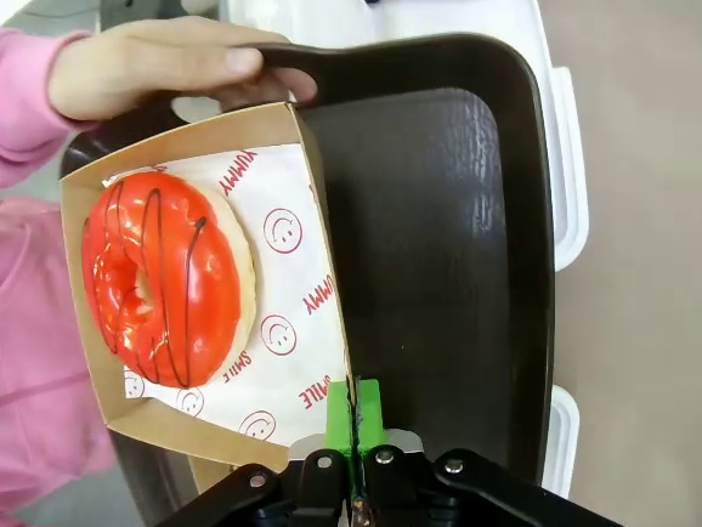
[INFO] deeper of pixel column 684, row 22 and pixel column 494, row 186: pixel column 684, row 22
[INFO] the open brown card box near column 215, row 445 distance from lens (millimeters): 171
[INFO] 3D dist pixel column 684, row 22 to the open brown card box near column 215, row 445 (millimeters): 526
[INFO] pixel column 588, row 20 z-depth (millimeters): 332
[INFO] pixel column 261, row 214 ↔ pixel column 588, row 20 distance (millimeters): 379
